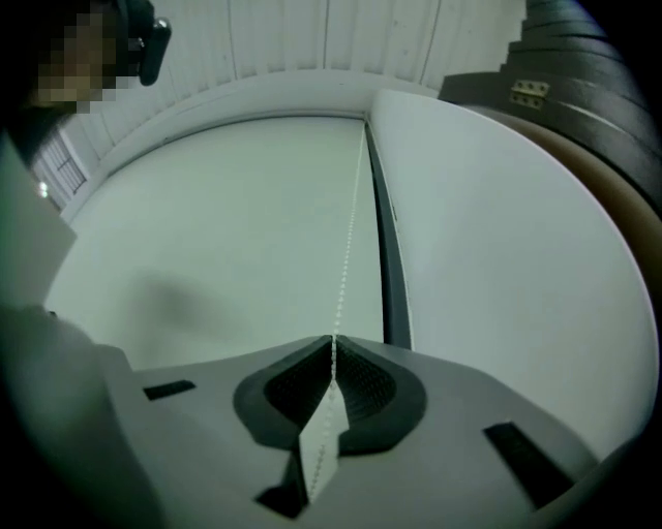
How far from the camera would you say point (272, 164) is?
44 cm

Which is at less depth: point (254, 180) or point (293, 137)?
point (254, 180)

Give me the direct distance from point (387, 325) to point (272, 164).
55 cm

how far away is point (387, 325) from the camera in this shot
24 cm

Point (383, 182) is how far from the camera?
43 cm

